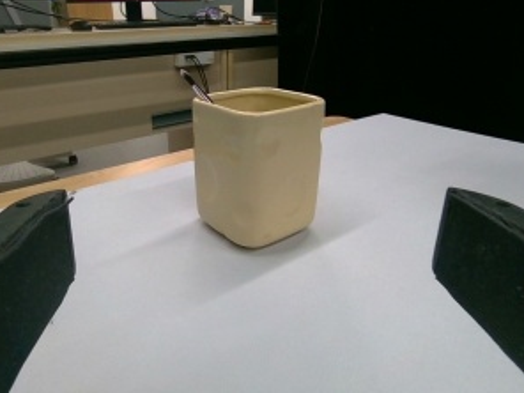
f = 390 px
- camera to the cup at (259, 126) distance pls
- 10.0 inches
- Edge to edge, how wide is the cup at (259, 126)?
- 3.8 inches
